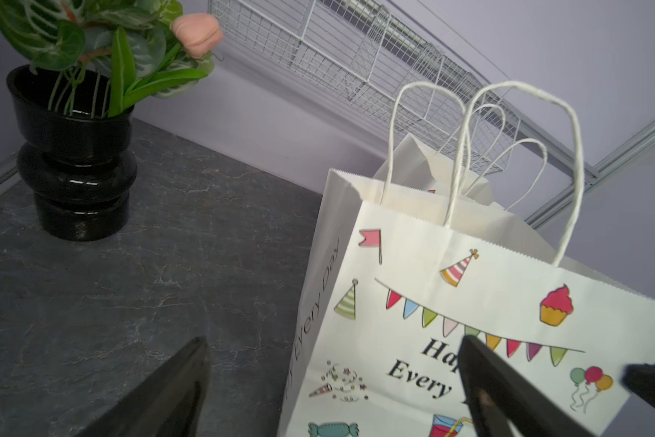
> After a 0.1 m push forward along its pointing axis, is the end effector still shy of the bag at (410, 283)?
nope
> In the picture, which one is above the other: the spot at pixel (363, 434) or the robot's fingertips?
the robot's fingertips
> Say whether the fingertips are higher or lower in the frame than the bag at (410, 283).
lower
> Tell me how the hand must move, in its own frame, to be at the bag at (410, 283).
0.053 m right, then 0.028 m down, then 0.063 m forward
